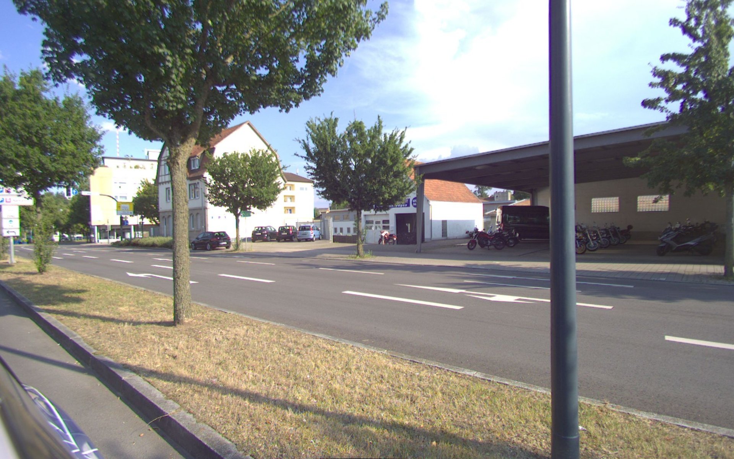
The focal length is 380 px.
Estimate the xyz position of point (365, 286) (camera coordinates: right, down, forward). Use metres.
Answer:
(0.11, 1.51, 10.21)

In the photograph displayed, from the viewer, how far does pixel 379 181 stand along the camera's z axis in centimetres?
1989

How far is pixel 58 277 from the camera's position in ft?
39.6

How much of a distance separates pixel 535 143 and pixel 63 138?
57.9ft

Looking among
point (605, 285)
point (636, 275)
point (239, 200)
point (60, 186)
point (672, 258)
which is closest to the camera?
point (605, 285)

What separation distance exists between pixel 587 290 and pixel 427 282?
3.90 meters

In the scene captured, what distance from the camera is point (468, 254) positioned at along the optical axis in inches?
795

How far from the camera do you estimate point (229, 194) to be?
27.4 metres

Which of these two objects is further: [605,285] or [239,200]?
[239,200]

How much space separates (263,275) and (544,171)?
19.7 meters

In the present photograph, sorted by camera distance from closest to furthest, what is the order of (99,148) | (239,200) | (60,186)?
1. (60,186)
2. (99,148)
3. (239,200)

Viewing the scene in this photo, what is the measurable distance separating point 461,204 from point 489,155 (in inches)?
739

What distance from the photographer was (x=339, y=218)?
75.1 m

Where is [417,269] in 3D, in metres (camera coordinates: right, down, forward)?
(2.12, 1.51, 14.30)

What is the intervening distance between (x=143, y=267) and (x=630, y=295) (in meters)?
17.4

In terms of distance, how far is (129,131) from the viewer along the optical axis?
5.37 metres

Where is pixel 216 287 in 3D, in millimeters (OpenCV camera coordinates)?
(-3854, 1522, 10185)

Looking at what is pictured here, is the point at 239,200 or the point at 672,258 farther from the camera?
the point at 239,200

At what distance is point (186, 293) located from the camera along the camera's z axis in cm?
890

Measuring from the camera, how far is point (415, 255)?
66.9 feet

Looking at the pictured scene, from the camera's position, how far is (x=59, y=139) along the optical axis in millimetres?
11323

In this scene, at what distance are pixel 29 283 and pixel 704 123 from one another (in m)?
19.8

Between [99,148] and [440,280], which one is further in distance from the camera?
[99,148]
